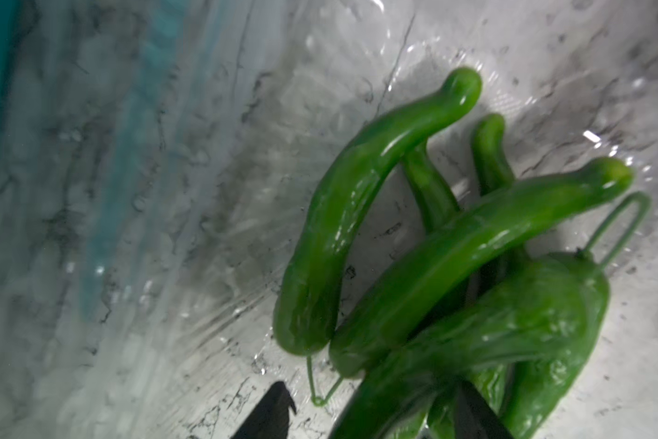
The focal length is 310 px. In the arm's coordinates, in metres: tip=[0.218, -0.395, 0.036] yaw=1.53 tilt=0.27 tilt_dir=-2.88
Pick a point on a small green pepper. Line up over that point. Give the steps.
Small green pepper: at (306, 310)
Going straight down, the gripper lands at: (362, 395)
Gap right in the picture ~ -0.018 m
Gap up in the picture ~ 0.023 m
Picture right, in the arm's axes = (cos(yaw), sin(yaw)) = (cos(1.53), sin(1.53)) = (0.041, 0.999)
Picture up, in the arm's axes = (-sin(yaw), cos(yaw)) = (-0.999, 0.041)
Move = gap right * picture right + gap up * picture up = -0.018 * (0.041, 0.999) + 0.023 * (-0.999, 0.041) = (-0.024, -0.017) m
Goal = tip + move = (0.218, -0.395) + (-0.024, -0.017) = (0.194, -0.412) m
Distance to move = sqrt((-0.024)**2 + (-0.017)**2) = 0.029 m
Already lined up (within 0.02 m)? 0.029 >= 0.02, so no
